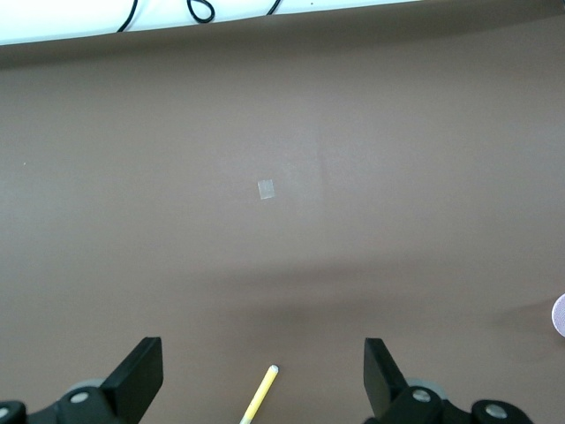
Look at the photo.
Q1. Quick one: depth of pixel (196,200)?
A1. Approx. 22.5 in

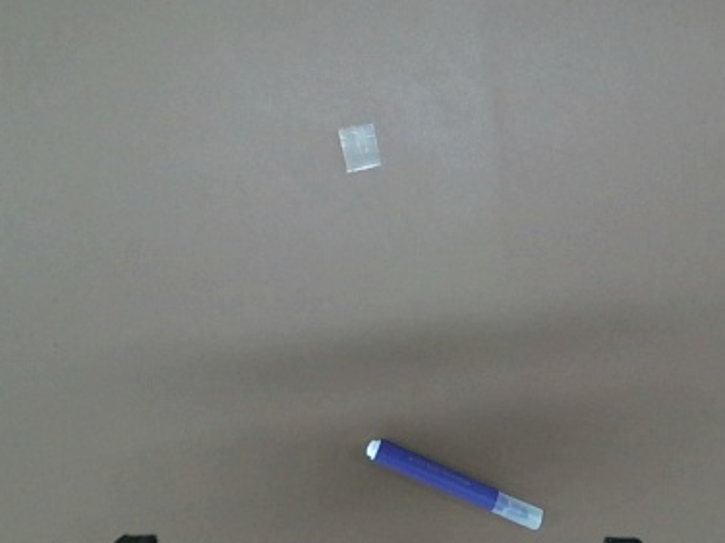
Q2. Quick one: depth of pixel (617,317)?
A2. Approx. 20.0 in

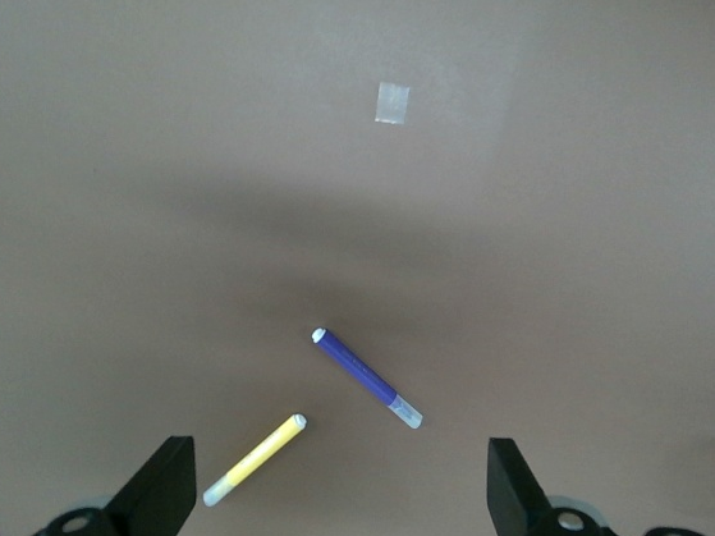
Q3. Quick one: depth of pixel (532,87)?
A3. Approx. 15.5 in

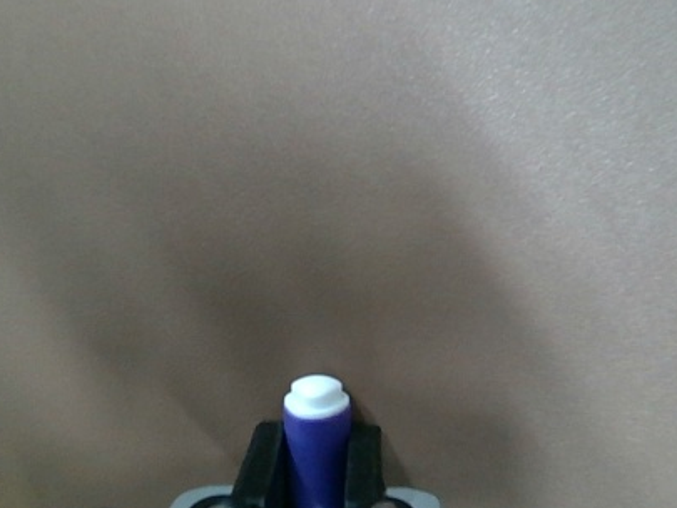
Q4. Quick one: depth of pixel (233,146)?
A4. Approx. 5.8 in

